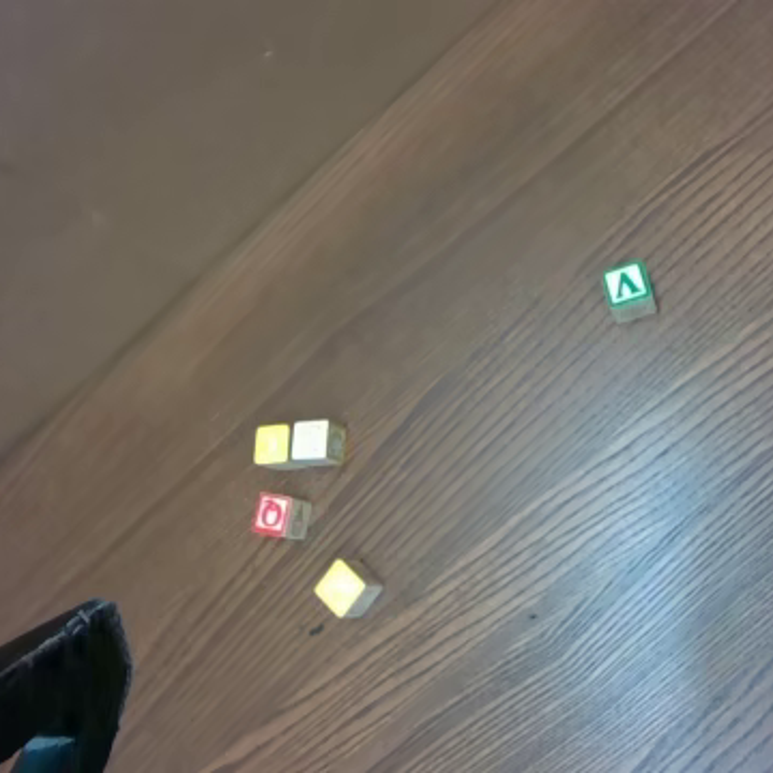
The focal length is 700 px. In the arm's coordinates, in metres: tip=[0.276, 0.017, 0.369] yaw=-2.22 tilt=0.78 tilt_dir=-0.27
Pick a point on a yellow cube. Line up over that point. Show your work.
Yellow cube: pixel (348, 589)
Spot straight below the gripper: (666, 601)
Offset right in the image ≈ -0.213 m
Offset up in the image ≈ 0.005 m
Image right, in the arm's axes = (cos(yaw), sin(yaw)) = (cos(-2.22), sin(-2.22)) = (-0.605, -0.797)
Image up, in the arm's axes = (-sin(yaw), cos(yaw)) = (0.797, -0.605)
Move = offset right * image right + offset up * image up = -0.213 * (-0.605, -0.797) + 0.005 * (0.797, -0.605) = (0.133, 0.167) m
Target = tip + move = (0.276, 0.017) + (0.133, 0.167) = (0.409, 0.184) m
Length of the move = sqrt(0.133^2 + 0.167^2) = 0.213 m
Lined up before moving (within 0.02 m)? 0.213 >= 0.02, so no
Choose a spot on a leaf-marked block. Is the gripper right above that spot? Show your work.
Leaf-marked block: pixel (630, 297)
Spot straight below the gripper: (666, 601)
Offset right in the image ≈ -0.009 m
Offset up in the image ≈ 0.195 m
Image right, in the arm's axes = (cos(yaw), sin(yaw)) = (cos(-2.22), sin(-2.22)) = (-0.605, -0.797)
Image up, in the arm's axes = (-sin(yaw), cos(yaw)) = (0.797, -0.605)
Move = offset right * image right + offset up * image up = -0.009 * (-0.605, -0.797) + 0.195 * (0.797, -0.605) = (0.161, -0.111) m
Target = tip + move = (0.276, 0.017) + (0.161, -0.111) = (0.437, -0.094) m
Length of the move = sqrt(0.161^2 + (-0.111)^2) = 0.196 m
Lined up (within 0.02 m)? 0.196 >= 0.02, so no
